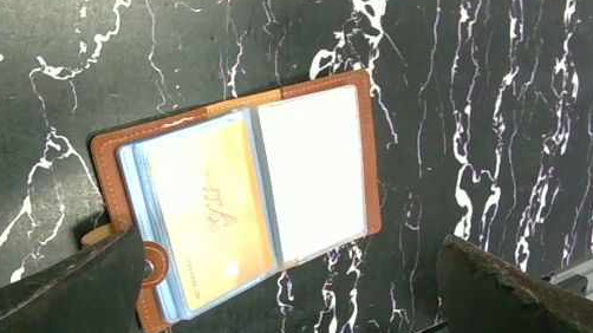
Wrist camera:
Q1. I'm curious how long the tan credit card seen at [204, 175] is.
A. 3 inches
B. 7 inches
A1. A

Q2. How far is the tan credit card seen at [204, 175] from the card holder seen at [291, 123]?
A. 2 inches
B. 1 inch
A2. A

